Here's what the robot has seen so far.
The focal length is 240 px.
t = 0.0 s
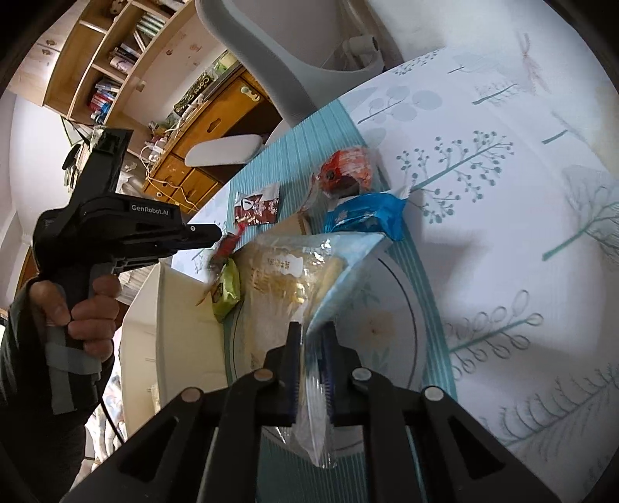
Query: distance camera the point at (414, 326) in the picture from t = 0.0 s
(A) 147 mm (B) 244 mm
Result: A
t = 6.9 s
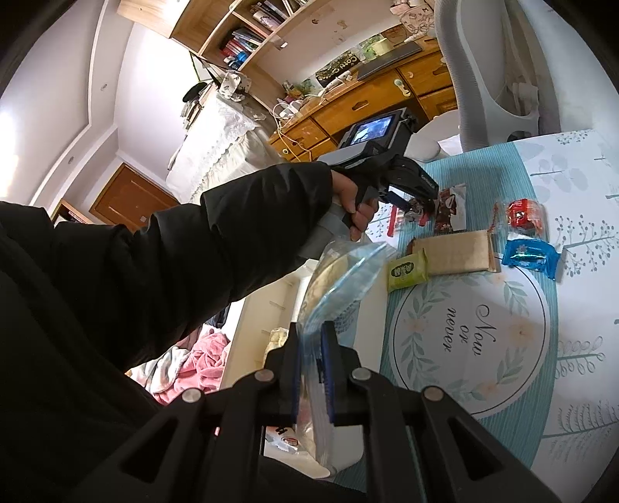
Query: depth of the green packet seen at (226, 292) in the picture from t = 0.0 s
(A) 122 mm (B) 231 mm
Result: B
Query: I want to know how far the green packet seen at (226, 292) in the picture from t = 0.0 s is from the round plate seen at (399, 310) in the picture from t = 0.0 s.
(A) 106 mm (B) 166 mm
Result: B
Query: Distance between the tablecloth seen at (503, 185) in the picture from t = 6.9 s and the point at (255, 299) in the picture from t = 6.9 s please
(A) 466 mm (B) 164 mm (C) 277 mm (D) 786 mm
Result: A
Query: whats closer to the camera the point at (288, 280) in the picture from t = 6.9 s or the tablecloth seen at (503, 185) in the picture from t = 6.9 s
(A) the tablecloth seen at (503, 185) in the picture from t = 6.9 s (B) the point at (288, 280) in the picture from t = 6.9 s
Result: A
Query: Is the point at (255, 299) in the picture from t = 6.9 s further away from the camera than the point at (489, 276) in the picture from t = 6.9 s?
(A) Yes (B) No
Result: A
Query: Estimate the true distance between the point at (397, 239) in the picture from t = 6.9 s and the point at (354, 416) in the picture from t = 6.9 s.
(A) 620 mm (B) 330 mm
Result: B
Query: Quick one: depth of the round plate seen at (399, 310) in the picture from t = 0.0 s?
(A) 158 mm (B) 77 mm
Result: A
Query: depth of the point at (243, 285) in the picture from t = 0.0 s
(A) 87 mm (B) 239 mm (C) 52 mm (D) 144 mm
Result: B
